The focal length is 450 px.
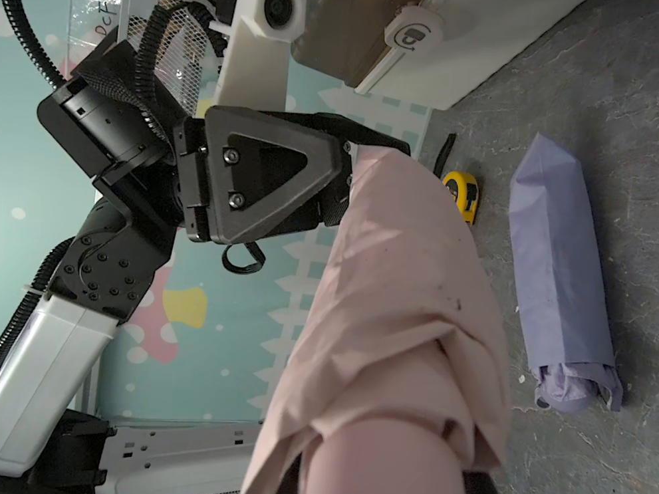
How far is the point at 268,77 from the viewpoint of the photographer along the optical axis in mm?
262

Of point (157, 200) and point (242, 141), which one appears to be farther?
point (157, 200)

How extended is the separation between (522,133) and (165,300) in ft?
1.942

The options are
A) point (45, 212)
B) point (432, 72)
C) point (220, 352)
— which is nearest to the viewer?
point (432, 72)

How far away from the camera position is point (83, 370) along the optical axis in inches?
14.43

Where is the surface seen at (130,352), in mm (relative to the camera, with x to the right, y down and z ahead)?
(-325, 162, 779)

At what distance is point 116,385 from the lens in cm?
79.6

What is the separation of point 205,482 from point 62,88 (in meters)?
0.347

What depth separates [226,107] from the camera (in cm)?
24.5

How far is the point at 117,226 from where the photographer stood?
33.0 cm

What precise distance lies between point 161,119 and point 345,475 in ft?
0.915

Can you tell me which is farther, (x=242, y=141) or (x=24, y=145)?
(x=24, y=145)

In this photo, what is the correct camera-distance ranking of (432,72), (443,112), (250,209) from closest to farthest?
(250,209) → (432,72) → (443,112)

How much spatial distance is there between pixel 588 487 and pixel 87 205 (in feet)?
2.254

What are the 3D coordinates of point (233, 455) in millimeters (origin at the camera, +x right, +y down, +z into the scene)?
(-94, 193, 461)

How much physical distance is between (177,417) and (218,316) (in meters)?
0.203

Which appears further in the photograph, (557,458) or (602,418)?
(557,458)

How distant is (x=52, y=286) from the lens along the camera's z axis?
0.335 m

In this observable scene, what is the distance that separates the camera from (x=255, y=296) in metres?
0.786

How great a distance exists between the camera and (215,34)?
276mm

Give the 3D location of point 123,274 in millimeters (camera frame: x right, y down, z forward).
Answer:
(-144, 18, 334)

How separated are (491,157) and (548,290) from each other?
0.713ft

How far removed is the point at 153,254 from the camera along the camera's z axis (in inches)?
13.00
